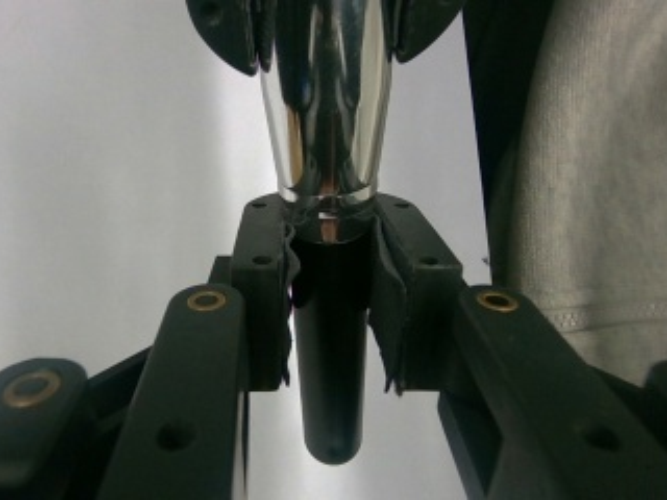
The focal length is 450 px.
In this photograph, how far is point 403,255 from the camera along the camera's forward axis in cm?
8.3

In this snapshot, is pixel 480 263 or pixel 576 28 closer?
pixel 480 263

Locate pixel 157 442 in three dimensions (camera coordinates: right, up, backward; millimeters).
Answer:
(-19, -21, -48)

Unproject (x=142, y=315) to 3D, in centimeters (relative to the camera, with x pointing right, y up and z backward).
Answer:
(-7.2, -2.5, -16.4)

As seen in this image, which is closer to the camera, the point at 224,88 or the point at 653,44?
the point at 224,88

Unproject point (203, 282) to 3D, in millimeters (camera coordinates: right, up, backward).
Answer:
(-50, -12, -169)

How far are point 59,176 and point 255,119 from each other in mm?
80

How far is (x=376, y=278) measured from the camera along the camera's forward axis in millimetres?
94

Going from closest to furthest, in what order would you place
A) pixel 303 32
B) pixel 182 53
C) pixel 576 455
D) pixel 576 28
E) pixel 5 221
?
1. pixel 576 455
2. pixel 303 32
3. pixel 5 221
4. pixel 182 53
5. pixel 576 28

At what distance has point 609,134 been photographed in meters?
0.224

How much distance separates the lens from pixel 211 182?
0.574 feet

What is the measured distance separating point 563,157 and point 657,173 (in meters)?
0.041

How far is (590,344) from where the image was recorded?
22.3 centimetres

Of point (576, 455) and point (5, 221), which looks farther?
point (5, 221)

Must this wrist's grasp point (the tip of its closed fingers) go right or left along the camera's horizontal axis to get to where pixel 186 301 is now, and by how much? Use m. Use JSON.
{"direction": "left", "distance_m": 0.025}

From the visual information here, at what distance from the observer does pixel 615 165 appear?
0.741 ft

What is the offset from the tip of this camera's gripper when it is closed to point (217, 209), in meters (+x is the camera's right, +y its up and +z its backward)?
(-0.046, 0.022, -0.061)

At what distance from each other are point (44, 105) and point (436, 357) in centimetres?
17.5

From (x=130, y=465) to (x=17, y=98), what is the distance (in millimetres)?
180

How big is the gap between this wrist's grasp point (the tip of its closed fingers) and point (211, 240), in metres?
0.077

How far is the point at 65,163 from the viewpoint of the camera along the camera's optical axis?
0.166 m

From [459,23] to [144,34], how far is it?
136 millimetres

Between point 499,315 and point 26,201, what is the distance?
6.75 inches

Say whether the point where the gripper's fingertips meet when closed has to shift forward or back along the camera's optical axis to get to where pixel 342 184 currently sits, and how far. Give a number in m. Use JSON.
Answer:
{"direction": "back", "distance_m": 0.026}

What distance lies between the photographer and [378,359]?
17.8 cm

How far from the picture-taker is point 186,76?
179 mm

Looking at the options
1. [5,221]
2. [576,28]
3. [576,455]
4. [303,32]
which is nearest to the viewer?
[576,455]
